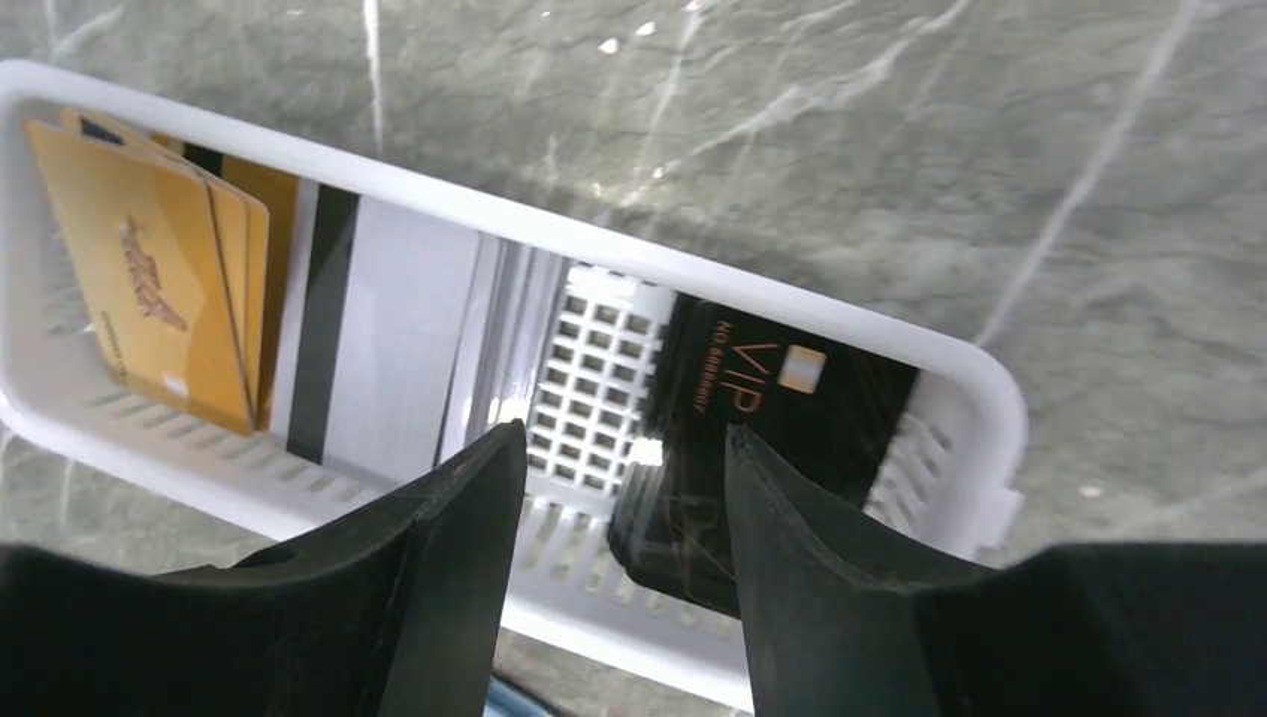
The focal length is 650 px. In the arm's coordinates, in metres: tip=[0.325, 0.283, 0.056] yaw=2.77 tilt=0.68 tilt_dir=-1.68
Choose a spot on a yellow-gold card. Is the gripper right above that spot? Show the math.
Yellow-gold card: at (133, 215)
Spot straight below the gripper: (648, 399)
Offset right in the picture ≈ -0.132 m
Offset up in the picture ≈ 0.050 m
Picture right, in the arm's axes = (cos(yaw), sin(yaw)) = (cos(2.77), sin(2.77)) = (-0.932, 0.363)
Picture up, in the arm's axes = (-sin(yaw), cos(yaw)) = (-0.363, -0.932)
Move = offset right * picture right + offset up * picture up = -0.132 * (-0.932, 0.363) + 0.050 * (-0.363, -0.932) = (0.105, -0.095) m
Goal = tip + move = (0.325, 0.283) + (0.105, -0.095) = (0.430, 0.188) m
Length of the move = sqrt(0.105^2 + (-0.095)^2) = 0.142 m
Lined up (within 0.02 m)? 0.142 >= 0.02, so no
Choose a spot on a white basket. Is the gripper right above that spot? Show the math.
White basket: at (943, 499)
Spot straight below the gripper: (648, 399)
Offset right in the picture ≈ 0.077 m
Offset up in the picture ≈ -0.018 m
Picture right, in the arm's axes = (cos(yaw), sin(yaw)) = (cos(2.77), sin(2.77)) = (-0.932, 0.363)
Picture up, in the arm's axes = (-sin(yaw), cos(yaw)) = (-0.363, -0.932)
Move = offset right * picture right + offset up * picture up = 0.077 * (-0.932, 0.363) + (-0.018) * (-0.363, -0.932) = (-0.065, 0.045) m
Goal = tip + move = (0.325, 0.283) + (-0.065, 0.045) = (0.260, 0.328) m
Length of the move = sqrt((-0.065)^2 + 0.045^2) = 0.079 m
Lined up (within 0.02 m)? 0.079 >= 0.02, so no
